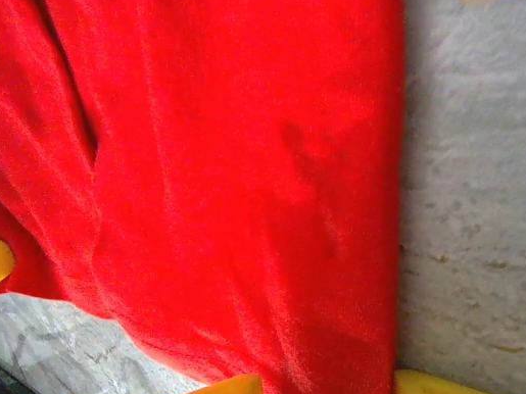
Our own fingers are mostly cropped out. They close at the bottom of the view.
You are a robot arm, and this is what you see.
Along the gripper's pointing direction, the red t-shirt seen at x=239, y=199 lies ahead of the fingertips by 2.0 cm.
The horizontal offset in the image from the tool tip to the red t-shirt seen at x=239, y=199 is 2.0 cm left.
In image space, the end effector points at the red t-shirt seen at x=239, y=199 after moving up.
